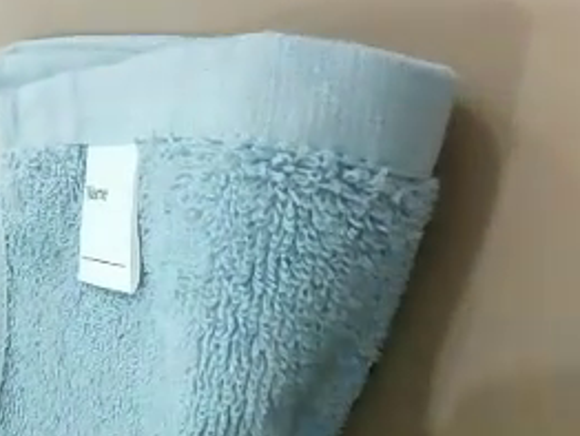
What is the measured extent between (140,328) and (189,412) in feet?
0.13

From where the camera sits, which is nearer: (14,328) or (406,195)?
(406,195)

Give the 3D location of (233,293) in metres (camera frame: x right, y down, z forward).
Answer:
(-0.009, 0.012, 0.132)

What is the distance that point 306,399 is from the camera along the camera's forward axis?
13.3 centimetres

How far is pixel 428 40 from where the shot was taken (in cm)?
15.1

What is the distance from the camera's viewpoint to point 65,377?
0.19 metres

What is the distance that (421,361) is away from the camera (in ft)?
0.49

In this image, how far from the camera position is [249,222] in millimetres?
132

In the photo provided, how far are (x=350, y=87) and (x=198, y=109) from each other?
0.106 ft

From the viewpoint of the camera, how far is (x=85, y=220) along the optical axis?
181mm

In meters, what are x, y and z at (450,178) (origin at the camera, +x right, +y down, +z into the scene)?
(0.030, -0.008, 0.147)

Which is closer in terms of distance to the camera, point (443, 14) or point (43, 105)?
point (443, 14)

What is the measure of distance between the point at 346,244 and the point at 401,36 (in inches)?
1.95

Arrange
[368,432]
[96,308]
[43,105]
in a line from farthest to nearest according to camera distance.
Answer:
[43,105] → [96,308] → [368,432]

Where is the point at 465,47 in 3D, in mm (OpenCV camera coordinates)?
(33, -32, 146)

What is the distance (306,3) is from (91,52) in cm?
6.3

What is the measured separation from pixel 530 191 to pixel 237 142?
0.167 ft

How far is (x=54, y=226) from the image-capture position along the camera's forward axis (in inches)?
7.61

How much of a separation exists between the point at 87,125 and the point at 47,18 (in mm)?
83

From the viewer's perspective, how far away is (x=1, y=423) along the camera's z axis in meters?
0.21

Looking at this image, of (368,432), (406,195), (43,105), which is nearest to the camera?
(406,195)

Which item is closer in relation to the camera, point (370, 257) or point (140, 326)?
point (370, 257)

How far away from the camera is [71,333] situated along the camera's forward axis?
0.19 metres
